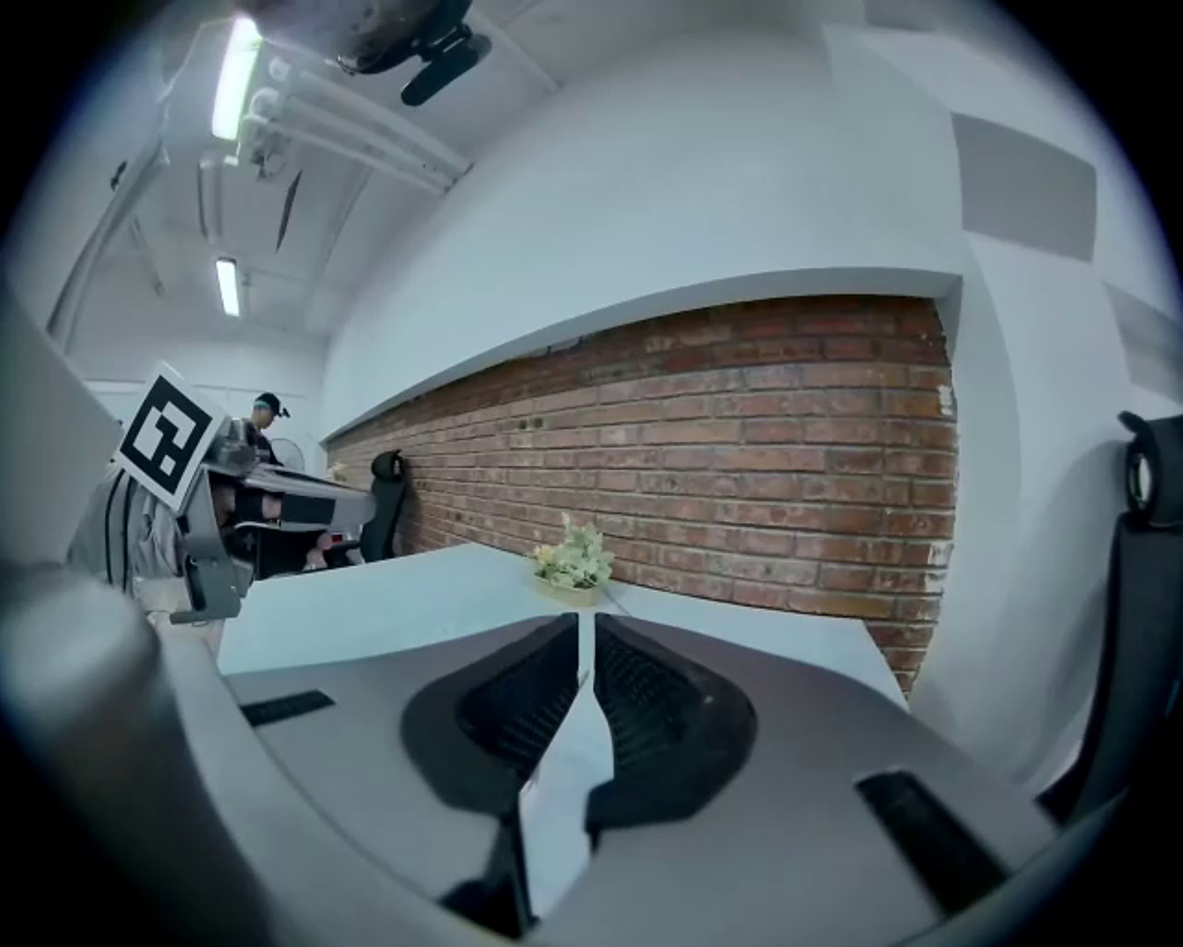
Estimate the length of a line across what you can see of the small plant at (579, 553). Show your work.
True size ≈ 15.3 cm
Edge pixels: (553, 584), (598, 532)
Size in the image = sqrt((598 - 553)^2 + (584 - 532)^2) = 69 px
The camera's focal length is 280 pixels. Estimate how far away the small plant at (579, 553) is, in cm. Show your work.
Distance from the camera = focal length * true size / size in the image = 280 * 15.3 / 69 = 62.1 cm
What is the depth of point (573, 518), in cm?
78.3
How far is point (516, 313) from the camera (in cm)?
72.8
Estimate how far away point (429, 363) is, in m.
1.019
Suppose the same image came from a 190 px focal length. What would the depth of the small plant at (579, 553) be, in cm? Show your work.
Distance from the camera = focal length * true size / size in the image = 190 * 15.3 / 69 = 42.1 cm
